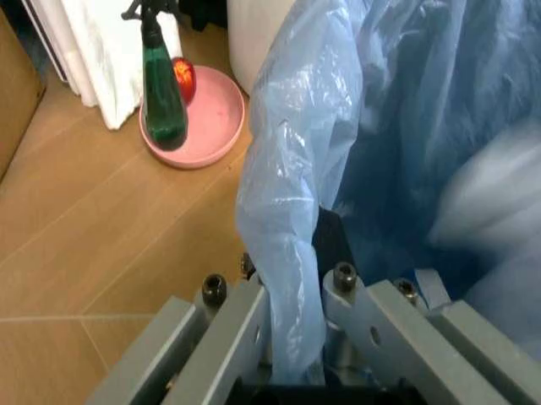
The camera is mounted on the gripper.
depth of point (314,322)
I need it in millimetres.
It's 89 millimetres away.

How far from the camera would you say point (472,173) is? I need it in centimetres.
Somewhere near 18.7 centimetres.

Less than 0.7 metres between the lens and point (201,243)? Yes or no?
Yes.

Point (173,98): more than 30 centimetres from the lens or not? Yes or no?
Yes.

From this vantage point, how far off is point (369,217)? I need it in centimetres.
Its depth is about 23.1 centimetres.

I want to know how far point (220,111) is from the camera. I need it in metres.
That's 0.591 metres.

